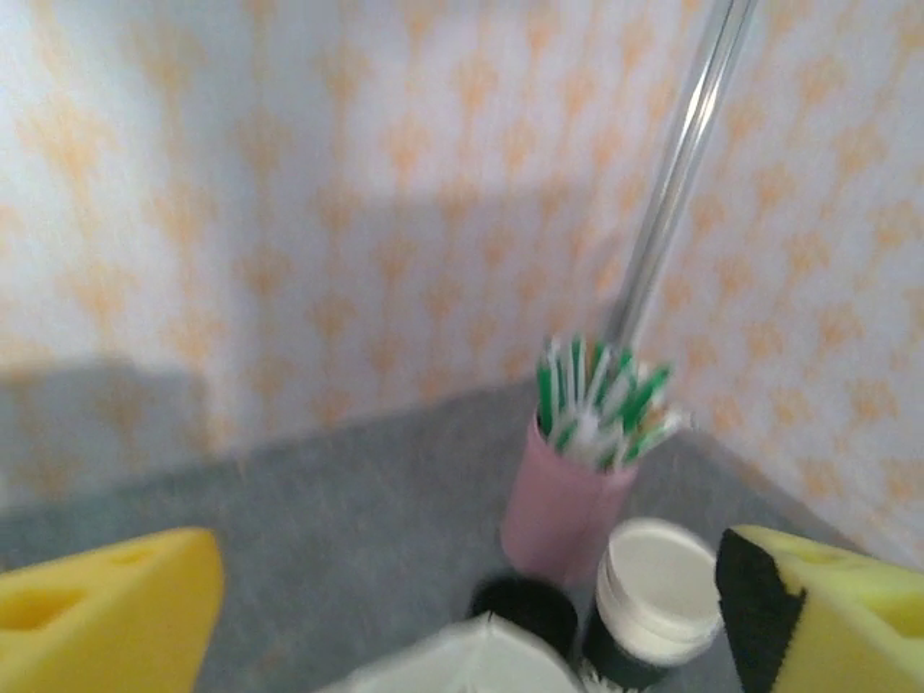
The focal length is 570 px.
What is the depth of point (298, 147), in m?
0.515
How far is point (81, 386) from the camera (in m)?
0.518
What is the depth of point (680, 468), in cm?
74.2
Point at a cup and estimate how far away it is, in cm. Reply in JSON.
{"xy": [656, 617], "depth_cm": 38.3}
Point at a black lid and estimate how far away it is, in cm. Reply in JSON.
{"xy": [534, 605], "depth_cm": 49.7}
